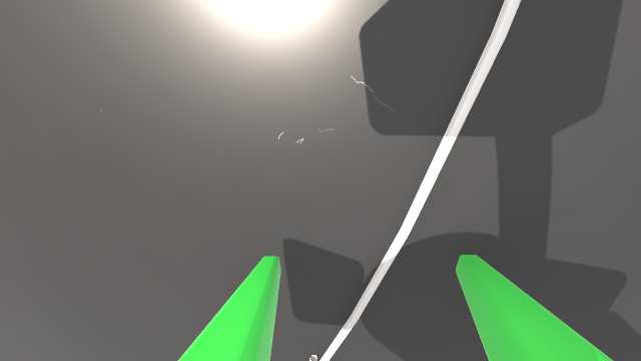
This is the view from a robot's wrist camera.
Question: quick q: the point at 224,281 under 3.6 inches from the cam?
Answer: no

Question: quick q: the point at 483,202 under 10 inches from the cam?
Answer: yes

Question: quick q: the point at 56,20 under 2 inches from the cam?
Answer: no

